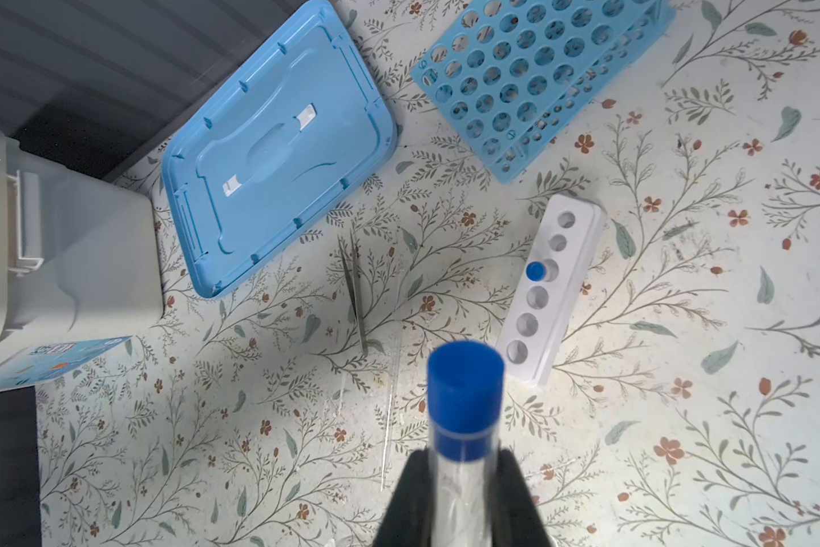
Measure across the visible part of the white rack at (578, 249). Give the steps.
True size ≈ 14.3 cm
Opposite edges: (515, 381), (580, 199)
Apparent size = √((580 - 515)² + (381 - 199)²) = 193 px
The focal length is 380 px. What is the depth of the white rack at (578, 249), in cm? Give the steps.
Distance from the camera = focal length · true size / apparent size = 380 · 14.3 / 193 = 28.2 cm
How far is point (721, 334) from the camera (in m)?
0.297
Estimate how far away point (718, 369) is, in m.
0.294
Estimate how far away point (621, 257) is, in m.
0.330
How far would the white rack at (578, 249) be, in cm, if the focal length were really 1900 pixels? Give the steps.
Distance from the camera = focal length · true size / apparent size = 1900 · 14.3 / 193 = 140.8 cm
